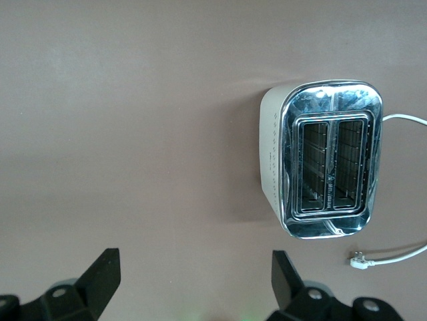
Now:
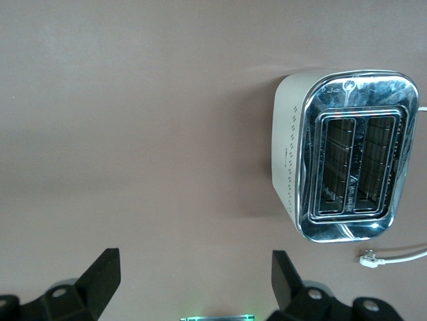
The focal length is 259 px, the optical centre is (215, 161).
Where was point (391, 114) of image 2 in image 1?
[359, 117]
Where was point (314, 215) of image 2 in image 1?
[297, 212]
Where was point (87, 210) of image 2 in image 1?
[87, 218]
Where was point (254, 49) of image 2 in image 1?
[240, 65]
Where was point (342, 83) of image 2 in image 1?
[314, 92]
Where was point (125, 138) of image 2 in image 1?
[124, 148]
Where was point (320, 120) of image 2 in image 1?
[297, 124]
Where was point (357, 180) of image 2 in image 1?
[334, 178]
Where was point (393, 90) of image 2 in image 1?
[359, 97]
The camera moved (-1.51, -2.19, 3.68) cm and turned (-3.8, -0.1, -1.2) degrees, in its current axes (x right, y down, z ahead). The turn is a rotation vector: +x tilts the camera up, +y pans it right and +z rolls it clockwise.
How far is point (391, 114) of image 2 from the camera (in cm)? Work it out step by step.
Same point in image 1: (359, 117)
Lens distortion: small
With the camera's turn undone = (359, 117) rotated by (3.8, 0.1, 1.2) degrees = (363, 102)
Shift in x = 363 - 391 = -28 px
Pixels from centre = 363 - 215 = 148 px
Depth = (focal length · move right - pixels from centre · move ahead) / shift = (259 · (-1.51) - 148 · 3.68) / (-28) = (-391.09 - 544.64) / (-28) = -935.73 / (-28) = 33.4 cm
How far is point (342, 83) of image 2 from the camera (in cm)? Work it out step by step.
Same point in image 1: (314, 92)
Lens distortion: small
With the camera's turn undone = (314, 92) rotated by (3.8, 0.1, 1.2) degrees = (318, 75)
Shift in x = 318 - 342 = -24 px
Pixels from centre = 318 - 215 = 103 px
Depth = (focal length · move right - pixels from centre · move ahead) / shift = (259 · (-1.51) - 103 · 3.68) / (-24) = (-391.09 - 379.04) / (-24) = -770.13 / (-24) = 32.1 cm
